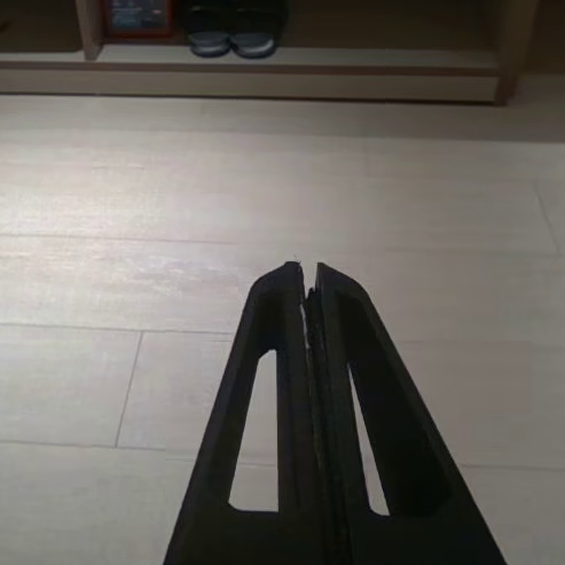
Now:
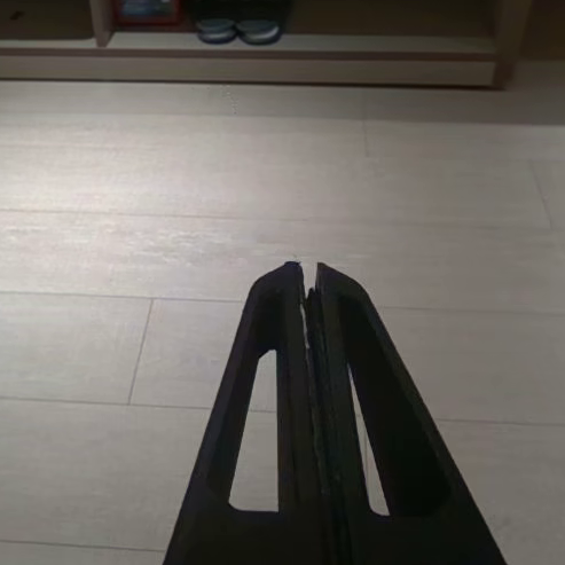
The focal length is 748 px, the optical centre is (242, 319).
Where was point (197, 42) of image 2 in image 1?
[190, 56]
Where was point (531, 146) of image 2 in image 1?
[535, 165]
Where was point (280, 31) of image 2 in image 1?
[275, 44]
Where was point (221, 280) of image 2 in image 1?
[214, 310]
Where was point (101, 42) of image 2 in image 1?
[89, 56]
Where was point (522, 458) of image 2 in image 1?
[531, 508]
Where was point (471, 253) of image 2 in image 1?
[475, 282]
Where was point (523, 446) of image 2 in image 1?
[532, 494]
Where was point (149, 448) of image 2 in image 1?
[138, 497]
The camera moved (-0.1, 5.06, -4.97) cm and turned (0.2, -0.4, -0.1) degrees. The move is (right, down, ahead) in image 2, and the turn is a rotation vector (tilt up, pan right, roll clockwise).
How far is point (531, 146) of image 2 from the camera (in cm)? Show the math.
Match in image 1: (535, 165)
Lens distortion: small
Without the rotation = (535, 165) rotated by (-0.2, 0.4, 0.1) degrees = (541, 168)
Disparity in y = 168 - 146 = 22 px
Pixels from centre = 168 - 319 = -151 px
Depth = (focal length * move down - pixels from centre * move ahead) / disparity = (748 * 5.06 - (-151) * (-4.97)) / 22 = (3784.88 - 750.47) / 22 = 3034.41 / 22 = 137.9 cm
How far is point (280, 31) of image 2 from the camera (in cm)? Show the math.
Match in image 1: (275, 44)
Lens distortion: small
Without the rotation = (275, 44) rotated by (-0.2, 0.4, 0.1) degrees = (281, 47)
Disparity in y = 47 - 31 = 16 px
Pixels from centre = 47 - 319 = -272 px
Depth = (focal length * move down - pixels from centre * move ahead) / disparity = (748 * 5.06 - (-272) * (-4.97)) / 16 = (3784.88 - 1351.84) / 16 = 2433.04 / 16 = 152.1 cm
